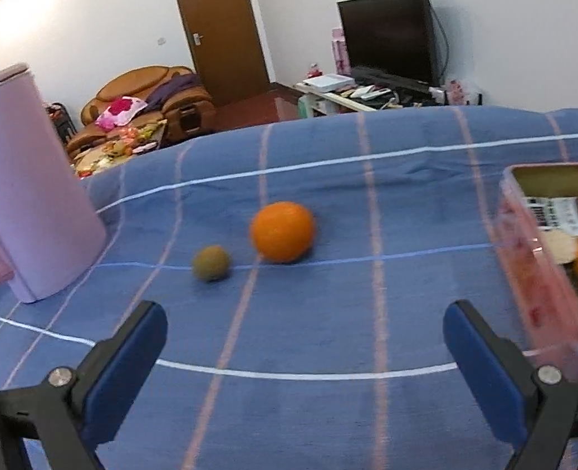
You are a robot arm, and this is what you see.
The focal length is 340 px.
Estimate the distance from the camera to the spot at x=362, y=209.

That's 26.2 cm.

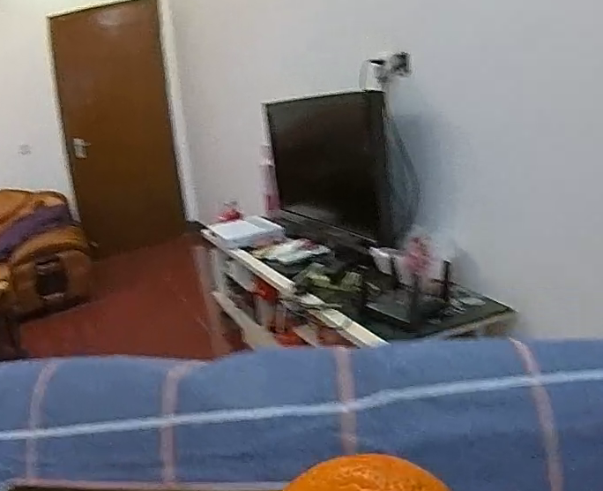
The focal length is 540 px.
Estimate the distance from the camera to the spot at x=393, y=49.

That's 155.4 cm.

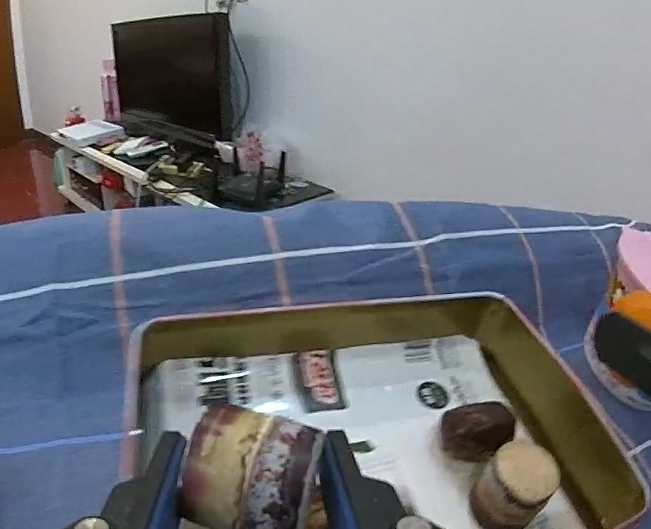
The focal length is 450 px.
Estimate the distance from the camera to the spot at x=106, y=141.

That's 173.9 cm.

